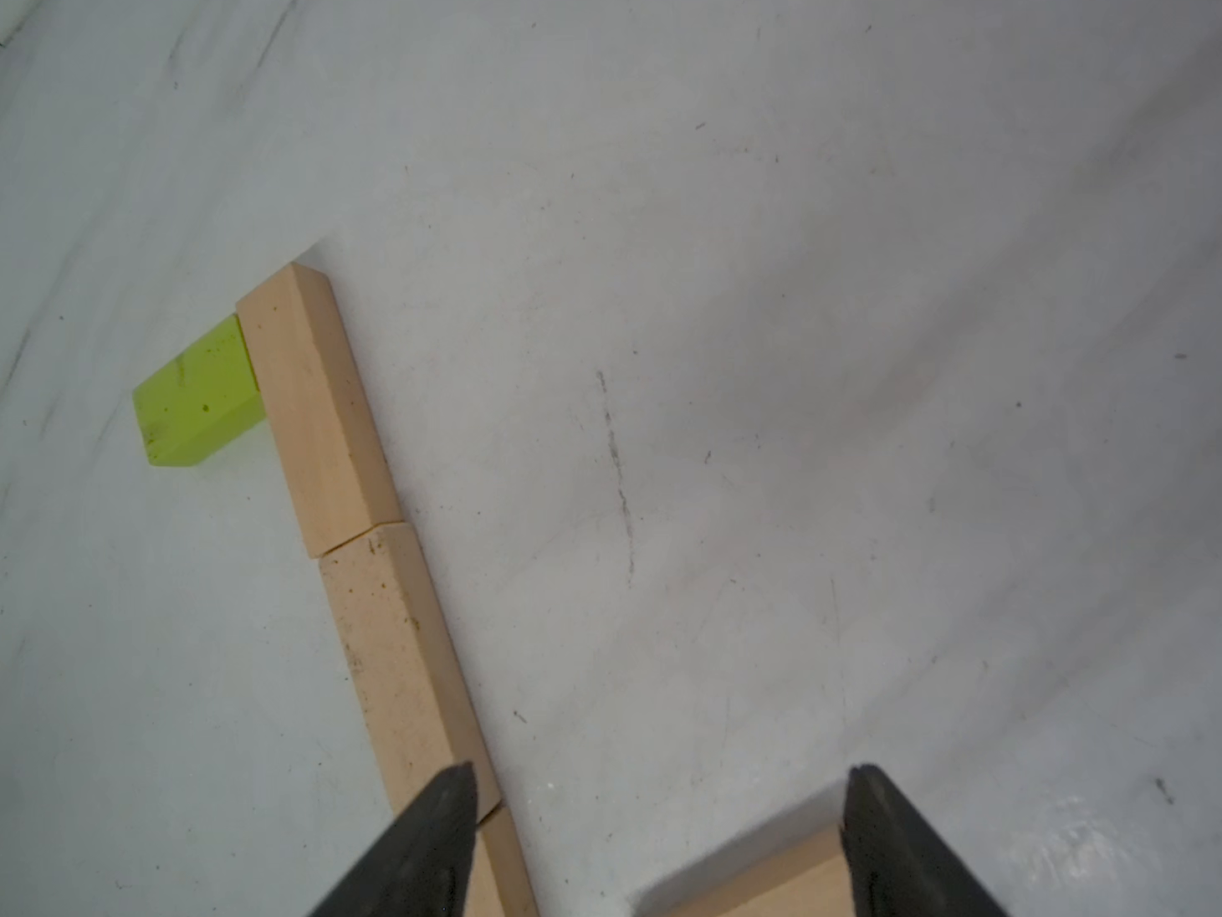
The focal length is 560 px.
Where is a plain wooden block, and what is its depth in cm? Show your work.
Location: (421, 721)
Opposite edges: (359, 695), (458, 663)
Span in the image = sqrt((458 - 359)**2 + (695 - 663)**2) = 104 px
Physical span ~ 3.2 cm
Distance = focal length * physical span / span in the image = 560 * 3.2 / 104 = 17.2 cm
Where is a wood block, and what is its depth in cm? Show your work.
Location: (338, 478)
Opposite edges: (277, 273), (355, 535)
Span in the image = sqrt((355 - 277)**2 + (535 - 273)**2) = 273 px
Physical span ~ 8.7 cm
Distance = focal length * physical span / span in the image = 560 * 8.7 / 273 = 17.8 cm
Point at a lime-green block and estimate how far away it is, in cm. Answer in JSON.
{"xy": [198, 401], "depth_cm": 20.0}
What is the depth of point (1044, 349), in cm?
13.0
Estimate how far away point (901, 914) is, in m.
0.07
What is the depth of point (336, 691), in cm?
19.8
